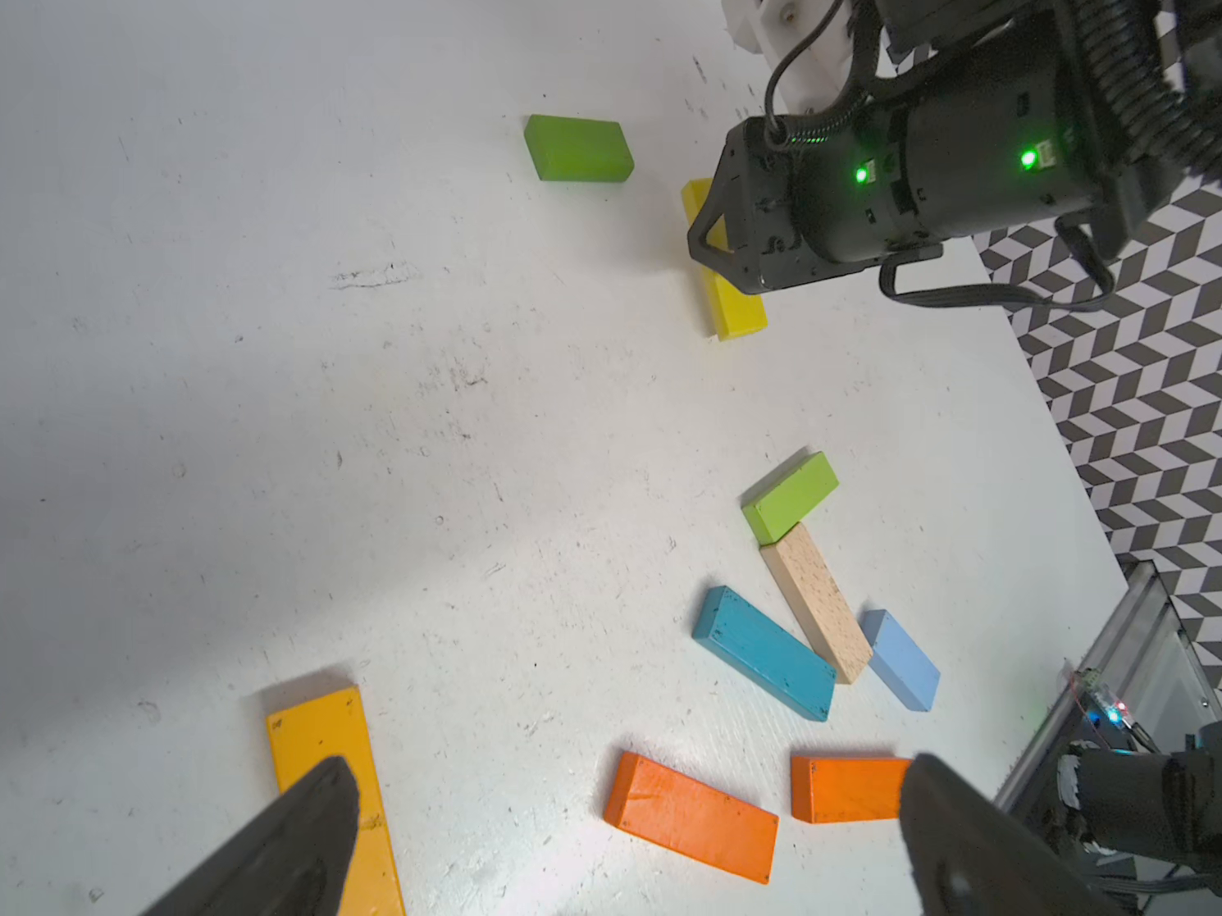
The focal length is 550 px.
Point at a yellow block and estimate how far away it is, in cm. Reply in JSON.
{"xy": [320, 729], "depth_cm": 19.2}
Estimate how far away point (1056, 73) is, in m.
0.15
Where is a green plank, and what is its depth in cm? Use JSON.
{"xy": [784, 503], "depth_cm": 33.3}
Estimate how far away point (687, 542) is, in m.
0.31
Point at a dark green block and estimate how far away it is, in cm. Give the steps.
Pixel: (576, 148)
Endpoints: (578, 180), (579, 119)
Apparent size = sqrt((579 - 578)^2 + (180 - 119)^2) = 61 px
Real size ≈ 3.5 cm
Depth = focal length * real size / apparent size = 550 * 3.5 / 61 = 31.6 cm
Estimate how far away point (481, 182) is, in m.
0.30
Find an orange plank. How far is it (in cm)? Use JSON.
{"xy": [664, 804], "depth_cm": 24.8}
